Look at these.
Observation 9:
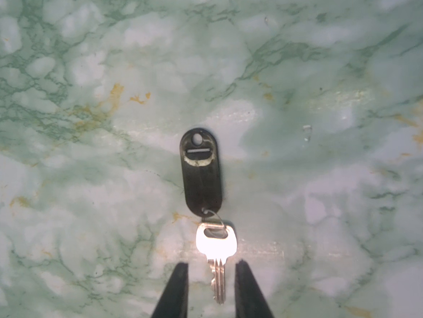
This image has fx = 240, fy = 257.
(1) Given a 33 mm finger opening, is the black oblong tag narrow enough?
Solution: yes
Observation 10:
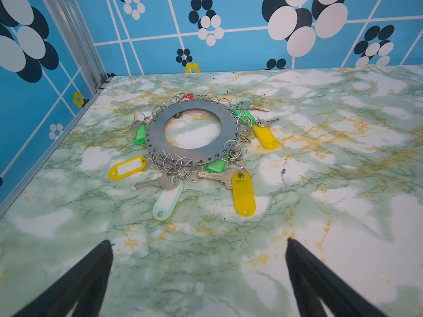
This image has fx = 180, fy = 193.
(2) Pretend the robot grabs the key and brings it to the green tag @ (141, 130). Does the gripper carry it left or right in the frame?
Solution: left
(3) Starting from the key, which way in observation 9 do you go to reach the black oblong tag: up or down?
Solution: up
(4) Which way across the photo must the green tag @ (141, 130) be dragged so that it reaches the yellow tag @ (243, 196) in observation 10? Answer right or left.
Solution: right
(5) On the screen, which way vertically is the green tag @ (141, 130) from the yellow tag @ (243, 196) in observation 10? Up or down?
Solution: up
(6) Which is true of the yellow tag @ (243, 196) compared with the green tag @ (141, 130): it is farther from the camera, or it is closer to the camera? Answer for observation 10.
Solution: closer
